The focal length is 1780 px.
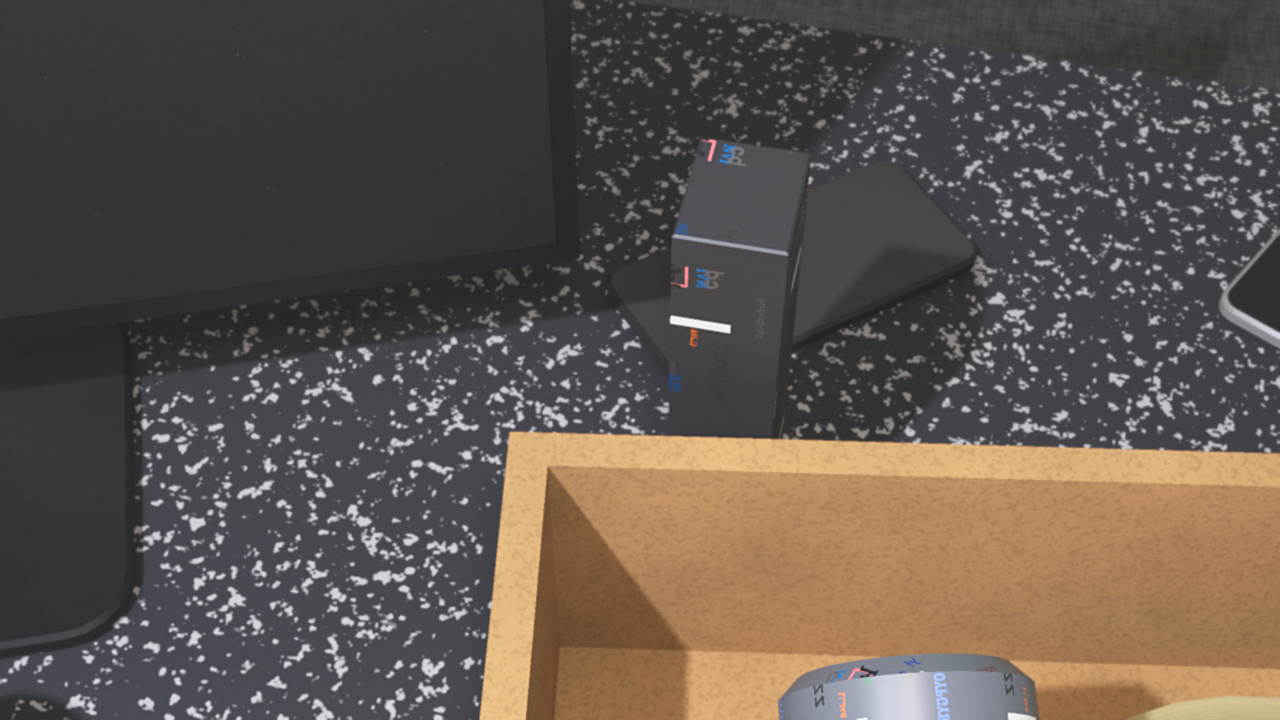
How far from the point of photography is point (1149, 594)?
25.19 inches

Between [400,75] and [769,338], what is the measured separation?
15.4cm

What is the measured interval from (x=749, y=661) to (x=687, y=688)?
26 millimetres

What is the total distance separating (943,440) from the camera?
2.460 feet

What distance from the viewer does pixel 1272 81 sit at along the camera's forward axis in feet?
5.94

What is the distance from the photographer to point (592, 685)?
67.2cm

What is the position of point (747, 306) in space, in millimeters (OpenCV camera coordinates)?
(35, -17, 581)

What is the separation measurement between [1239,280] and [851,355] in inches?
7.07

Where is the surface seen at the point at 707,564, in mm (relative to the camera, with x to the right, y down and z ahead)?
(24, 73, 635)

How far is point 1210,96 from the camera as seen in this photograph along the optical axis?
0.89 meters

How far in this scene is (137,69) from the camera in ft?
1.91

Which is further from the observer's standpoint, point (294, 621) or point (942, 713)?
point (294, 621)

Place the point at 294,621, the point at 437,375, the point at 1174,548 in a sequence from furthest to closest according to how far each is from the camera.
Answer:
the point at 437,375, the point at 294,621, the point at 1174,548

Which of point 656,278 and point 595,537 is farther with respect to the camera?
point 656,278

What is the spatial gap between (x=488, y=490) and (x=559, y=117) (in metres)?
0.18

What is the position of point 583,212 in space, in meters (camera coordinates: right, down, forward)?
(-0.026, -0.069, 0.836)

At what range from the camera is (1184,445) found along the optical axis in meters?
0.75

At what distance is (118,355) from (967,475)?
37.9cm

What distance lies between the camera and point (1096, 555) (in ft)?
2.04

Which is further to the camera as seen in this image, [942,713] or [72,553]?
[72,553]

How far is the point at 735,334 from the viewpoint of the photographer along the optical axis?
593mm

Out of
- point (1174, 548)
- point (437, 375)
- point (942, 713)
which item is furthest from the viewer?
point (437, 375)

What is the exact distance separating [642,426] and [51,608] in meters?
0.25
